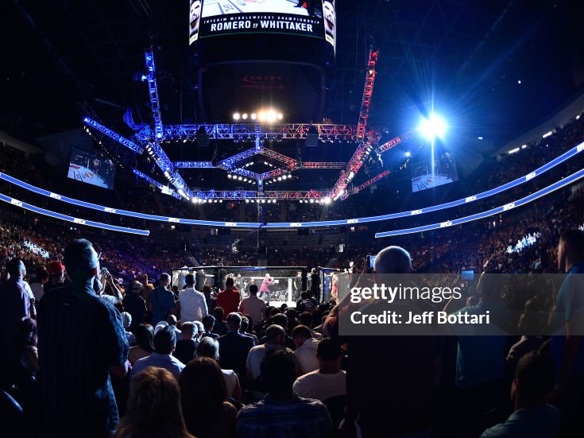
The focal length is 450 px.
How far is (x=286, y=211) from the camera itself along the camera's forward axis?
1669 inches

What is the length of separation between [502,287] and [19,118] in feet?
101

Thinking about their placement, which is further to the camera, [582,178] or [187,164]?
[187,164]

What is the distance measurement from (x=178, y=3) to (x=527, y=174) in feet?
59.9

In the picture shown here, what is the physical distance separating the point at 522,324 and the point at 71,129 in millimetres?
30629

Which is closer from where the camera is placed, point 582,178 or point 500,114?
point 582,178

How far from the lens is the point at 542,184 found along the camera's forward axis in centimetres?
2393

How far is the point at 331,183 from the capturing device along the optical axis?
36663 millimetres

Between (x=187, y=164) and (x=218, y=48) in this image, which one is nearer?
(x=218, y=48)

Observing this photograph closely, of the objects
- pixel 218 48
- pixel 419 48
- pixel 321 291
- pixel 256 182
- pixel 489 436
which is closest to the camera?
pixel 489 436

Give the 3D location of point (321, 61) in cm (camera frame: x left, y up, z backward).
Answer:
(-66, 363, -1040)

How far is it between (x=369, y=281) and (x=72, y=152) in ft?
93.7

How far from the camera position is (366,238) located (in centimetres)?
3945

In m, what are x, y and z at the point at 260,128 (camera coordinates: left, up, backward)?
(1.31, 3.66, -18.04)

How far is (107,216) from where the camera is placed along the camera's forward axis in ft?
113

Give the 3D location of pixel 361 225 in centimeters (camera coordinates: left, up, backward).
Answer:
(-590, -54, -3887)

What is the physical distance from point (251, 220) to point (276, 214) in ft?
8.02

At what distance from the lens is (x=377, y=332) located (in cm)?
261

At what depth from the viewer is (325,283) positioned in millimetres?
14501

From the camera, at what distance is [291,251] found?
40375 mm

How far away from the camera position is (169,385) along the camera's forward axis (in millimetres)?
2103

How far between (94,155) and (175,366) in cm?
2802

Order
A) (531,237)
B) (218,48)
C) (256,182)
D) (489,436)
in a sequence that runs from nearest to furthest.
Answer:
1. (489,436)
2. (218,48)
3. (531,237)
4. (256,182)
